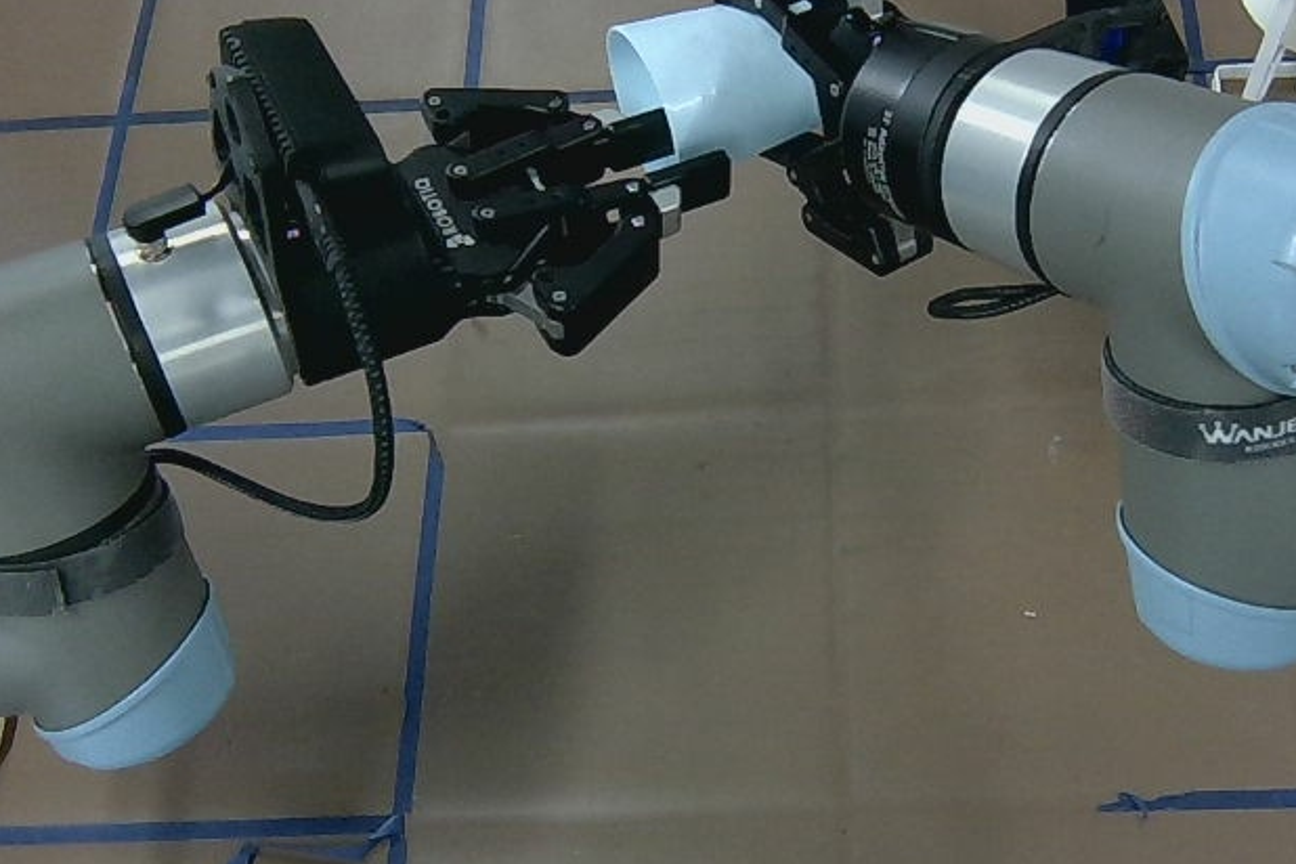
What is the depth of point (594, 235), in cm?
57.9
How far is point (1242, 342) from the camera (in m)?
0.410
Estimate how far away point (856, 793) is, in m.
0.790
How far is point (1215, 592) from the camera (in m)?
0.484
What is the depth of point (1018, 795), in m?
0.782
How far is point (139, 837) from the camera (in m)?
0.801
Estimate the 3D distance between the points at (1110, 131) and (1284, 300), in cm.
8.2
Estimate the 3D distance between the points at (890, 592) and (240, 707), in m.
0.374
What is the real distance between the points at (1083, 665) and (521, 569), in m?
0.327
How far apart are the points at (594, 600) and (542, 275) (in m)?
0.339
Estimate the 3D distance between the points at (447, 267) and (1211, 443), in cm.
27.9
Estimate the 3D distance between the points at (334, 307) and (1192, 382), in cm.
29.3
